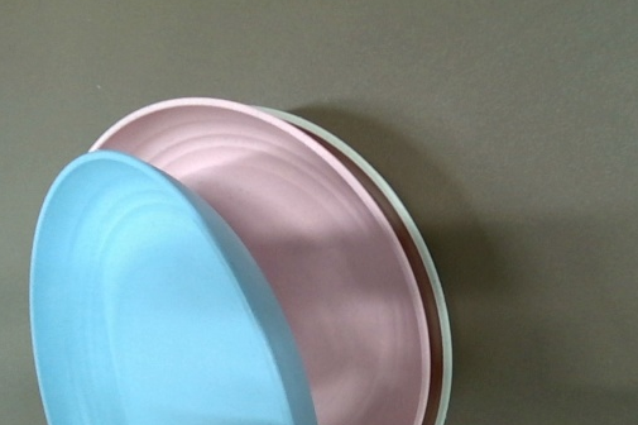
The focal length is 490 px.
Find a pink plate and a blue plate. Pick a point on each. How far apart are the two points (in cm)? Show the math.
Pink plate: pixel (335, 244), depth ≈ 19.9 cm
Blue plate: pixel (172, 378), depth ≈ 21.0 cm
Difference in the image plane ≈ 9.1 cm
Depth difference = 21.0 - 19.9 = 1.1 cm
Total distance = √(difference in the image plane² + depth difference²) = √(9.1² + 1.1²) = 9.2 cm
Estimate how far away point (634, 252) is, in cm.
16.3
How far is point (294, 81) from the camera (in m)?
0.21
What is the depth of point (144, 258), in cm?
20.0
